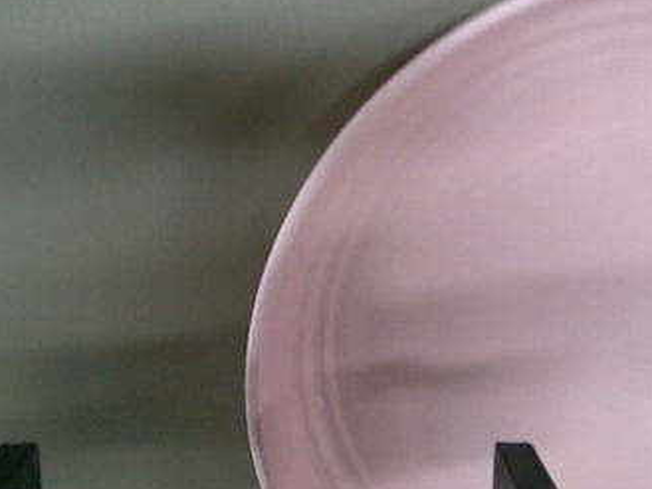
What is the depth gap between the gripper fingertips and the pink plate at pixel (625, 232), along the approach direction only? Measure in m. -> 0.032 m
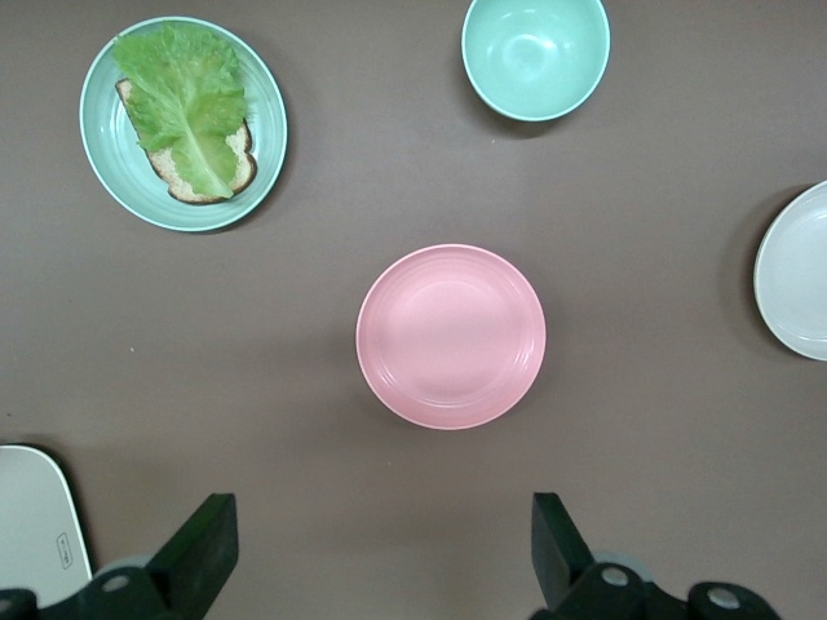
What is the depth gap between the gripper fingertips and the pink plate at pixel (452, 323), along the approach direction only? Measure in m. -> 0.381 m
